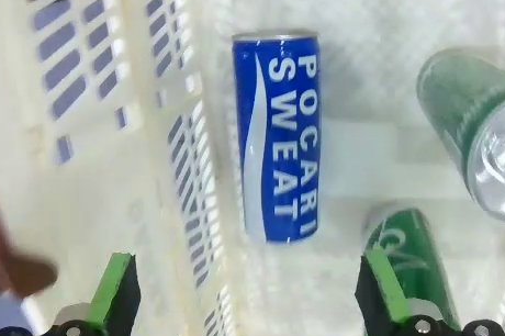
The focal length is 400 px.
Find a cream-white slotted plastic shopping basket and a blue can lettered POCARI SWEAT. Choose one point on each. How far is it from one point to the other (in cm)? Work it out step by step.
Cream-white slotted plastic shopping basket: at (88, 42), depth ≈ 15.7 cm
Blue can lettered POCARI SWEAT: at (278, 135), depth ≈ 20.6 cm
Difference across the image ≈ 9.4 cm
Depth difference = 20.6 - 15.7 = 4.9 cm
Distance = √(difference across the image² + depth difference²) = √(9.4² + 4.9²) = 10.6 cm
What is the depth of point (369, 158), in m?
0.26
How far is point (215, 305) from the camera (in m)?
0.28
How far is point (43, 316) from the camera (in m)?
0.12
